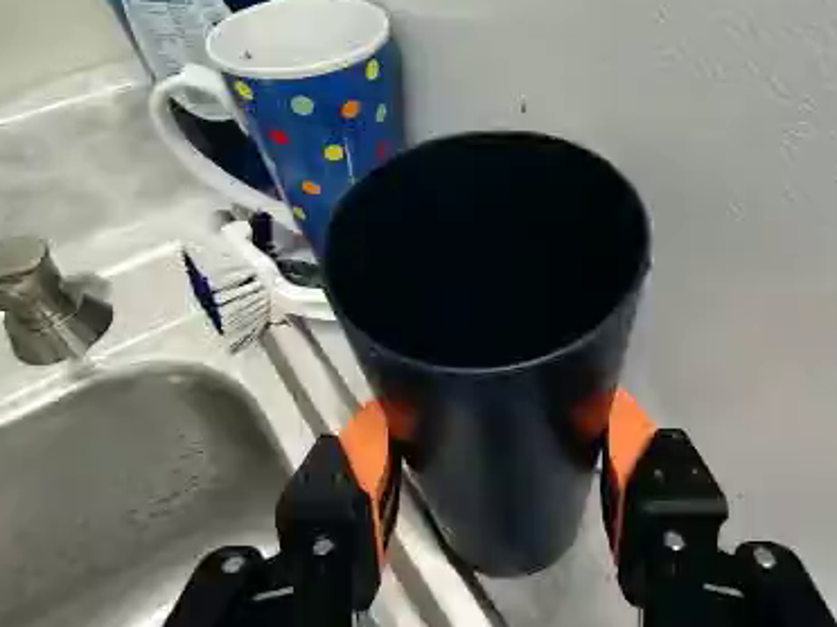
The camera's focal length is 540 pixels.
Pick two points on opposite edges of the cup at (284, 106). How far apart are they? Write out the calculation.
True span ~ 13.8 cm
Endpoints: (221, 191), (364, 2)
Span in the image = sqrt((364 - 221)**2 + (191 - 2)**2) = 237 px
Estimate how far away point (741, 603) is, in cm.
11.5
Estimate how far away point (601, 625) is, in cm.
22.8
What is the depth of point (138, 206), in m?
0.383
